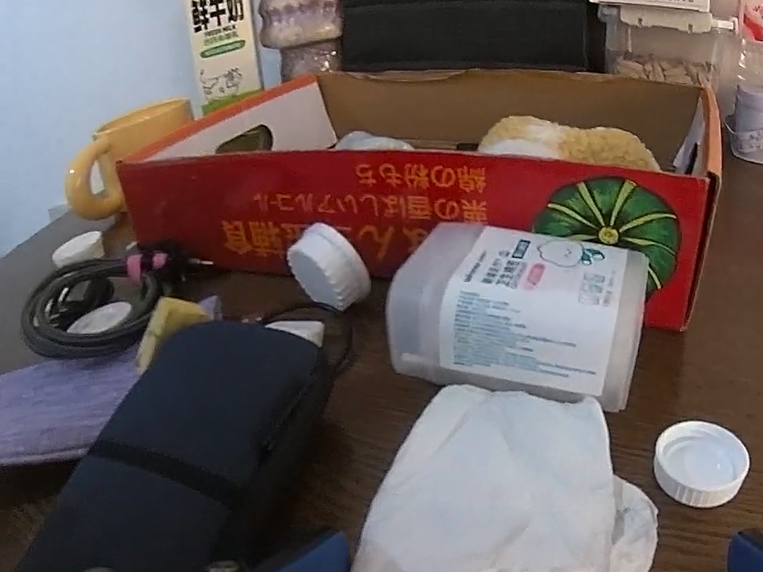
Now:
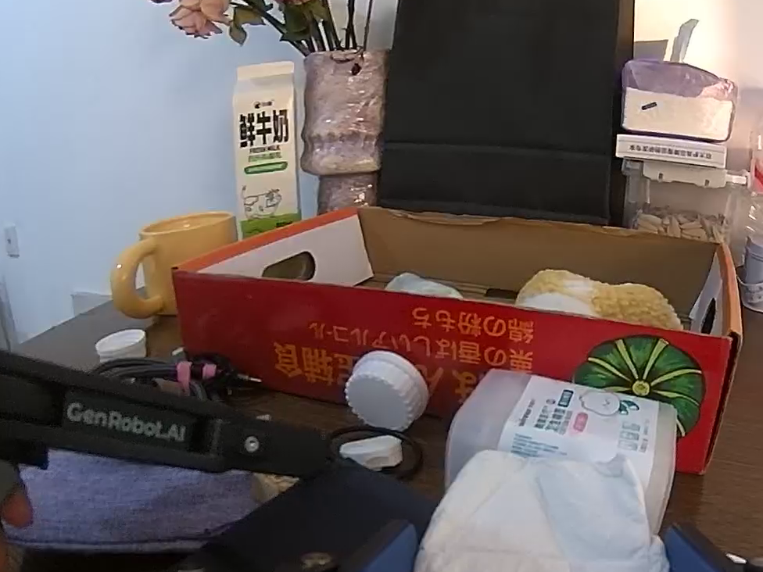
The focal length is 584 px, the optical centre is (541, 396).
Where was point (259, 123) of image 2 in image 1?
[211, 6]
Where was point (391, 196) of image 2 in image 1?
[355, 61]
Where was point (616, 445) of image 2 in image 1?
[576, 300]
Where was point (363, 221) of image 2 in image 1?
[323, 88]
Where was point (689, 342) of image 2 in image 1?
[660, 184]
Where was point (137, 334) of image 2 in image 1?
[94, 236]
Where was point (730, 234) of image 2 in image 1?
[718, 82]
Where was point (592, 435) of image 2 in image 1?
[549, 288]
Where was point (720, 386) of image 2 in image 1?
[698, 233]
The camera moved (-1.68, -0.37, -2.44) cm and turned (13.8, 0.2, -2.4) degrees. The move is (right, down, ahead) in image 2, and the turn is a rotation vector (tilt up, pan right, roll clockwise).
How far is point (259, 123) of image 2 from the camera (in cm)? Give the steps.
Match in image 1: (211, 6)
Lens distortion: too large to triangulate
Estimated depth ≈ 55.4 cm
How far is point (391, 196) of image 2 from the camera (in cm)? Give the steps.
Match in image 1: (355, 61)
Lens distortion: too large to triangulate
Estimated depth ≈ 61.5 cm
